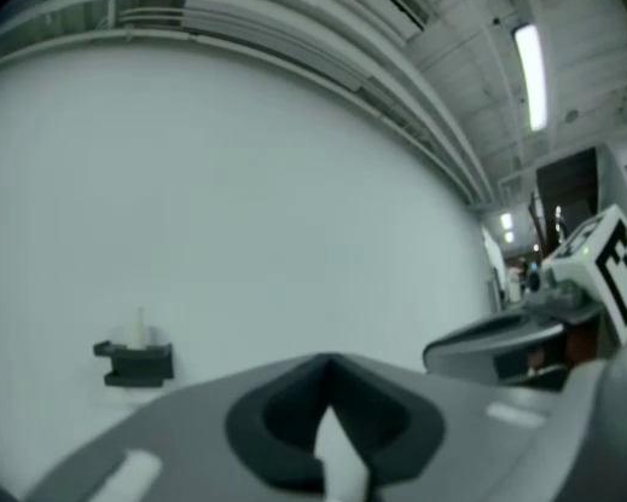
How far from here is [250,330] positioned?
46.6cm

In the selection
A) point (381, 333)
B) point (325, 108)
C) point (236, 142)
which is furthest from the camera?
point (325, 108)

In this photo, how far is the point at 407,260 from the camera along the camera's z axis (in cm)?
96.1

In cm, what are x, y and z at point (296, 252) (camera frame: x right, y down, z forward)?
(-5.7, 0.4, 61.1)

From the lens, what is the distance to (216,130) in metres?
0.575

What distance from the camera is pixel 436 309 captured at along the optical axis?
3.359 feet

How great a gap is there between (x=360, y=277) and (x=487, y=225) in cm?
488.4

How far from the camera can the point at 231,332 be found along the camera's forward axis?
0.441 m

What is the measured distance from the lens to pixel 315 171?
2.530 ft

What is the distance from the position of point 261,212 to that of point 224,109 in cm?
49.3

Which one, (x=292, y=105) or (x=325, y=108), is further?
(x=325, y=108)

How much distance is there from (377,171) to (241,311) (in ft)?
3.522

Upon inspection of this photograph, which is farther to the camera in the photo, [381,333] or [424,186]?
[424,186]

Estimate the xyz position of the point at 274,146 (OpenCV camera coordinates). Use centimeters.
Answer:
(-16.0, -42.2, 68.8)

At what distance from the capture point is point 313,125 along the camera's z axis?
0.864 m

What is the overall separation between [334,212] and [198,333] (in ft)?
2.089

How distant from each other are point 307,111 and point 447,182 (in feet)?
7.496

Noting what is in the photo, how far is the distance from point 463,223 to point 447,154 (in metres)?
0.953

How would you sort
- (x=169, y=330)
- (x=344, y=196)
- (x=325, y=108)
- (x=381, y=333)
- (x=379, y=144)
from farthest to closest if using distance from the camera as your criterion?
(x=379, y=144), (x=325, y=108), (x=344, y=196), (x=381, y=333), (x=169, y=330)

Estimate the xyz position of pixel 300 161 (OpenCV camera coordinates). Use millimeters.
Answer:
(-59, -380, 738)

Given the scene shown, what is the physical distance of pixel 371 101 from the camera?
1.213m

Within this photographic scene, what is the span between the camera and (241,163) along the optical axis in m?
0.593
